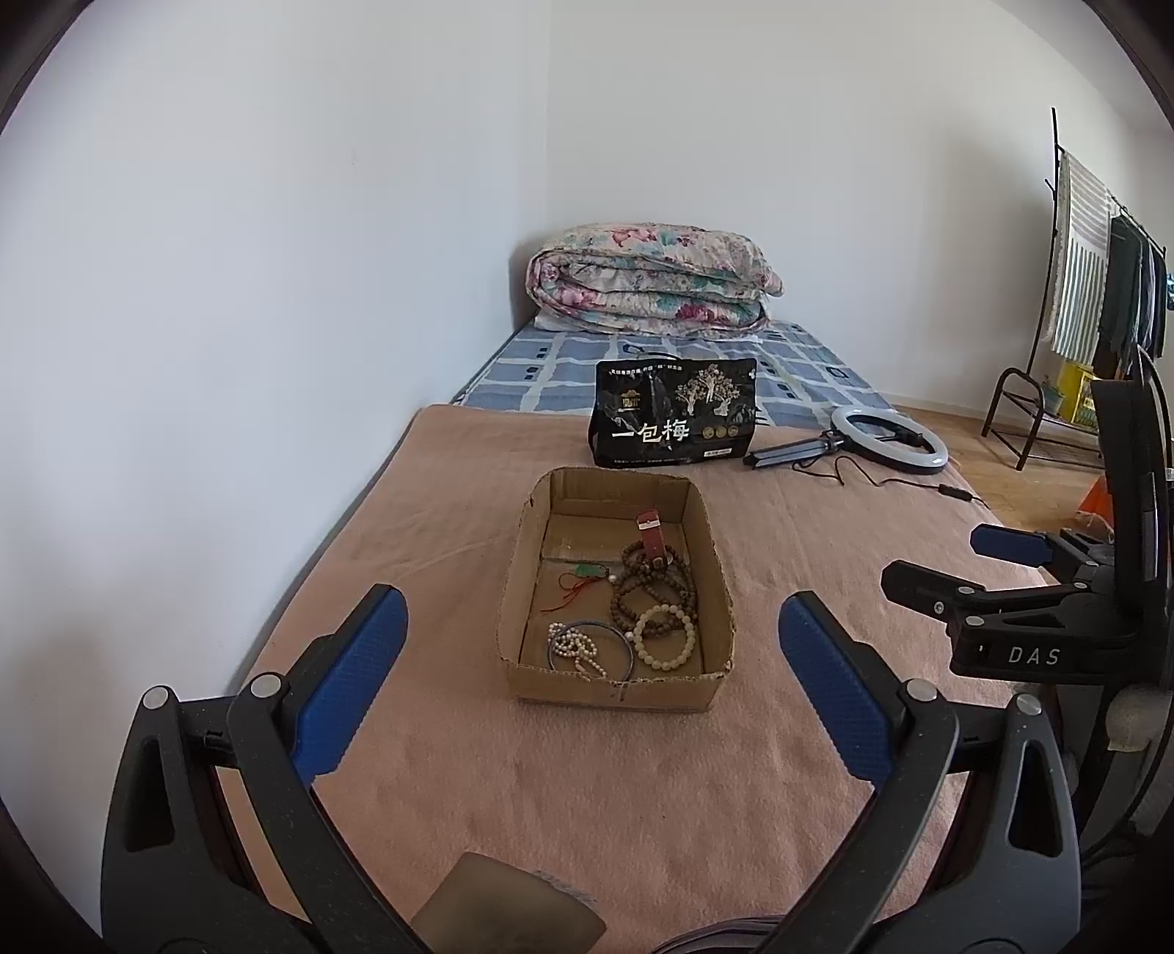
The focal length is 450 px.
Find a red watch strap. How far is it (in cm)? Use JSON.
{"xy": [650, 539], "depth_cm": 41.0}
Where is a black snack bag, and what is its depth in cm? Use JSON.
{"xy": [672, 423], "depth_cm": 61.4}
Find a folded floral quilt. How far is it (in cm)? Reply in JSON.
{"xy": [653, 279], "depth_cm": 121.2}
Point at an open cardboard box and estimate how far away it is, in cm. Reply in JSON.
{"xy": [533, 524], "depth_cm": 45.4}
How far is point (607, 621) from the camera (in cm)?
39.2
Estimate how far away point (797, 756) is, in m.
0.269
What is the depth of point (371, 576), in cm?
42.1
